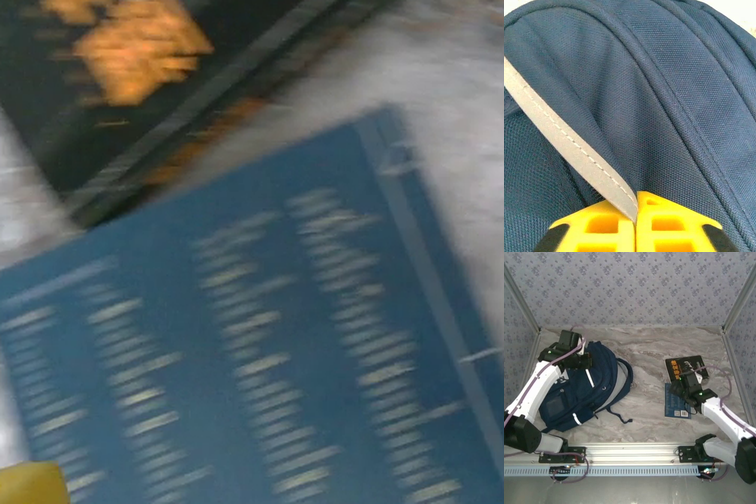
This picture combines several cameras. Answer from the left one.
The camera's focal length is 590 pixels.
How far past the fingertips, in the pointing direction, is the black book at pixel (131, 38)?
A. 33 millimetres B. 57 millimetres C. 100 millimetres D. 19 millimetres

C

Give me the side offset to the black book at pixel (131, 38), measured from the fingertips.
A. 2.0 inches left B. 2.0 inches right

A

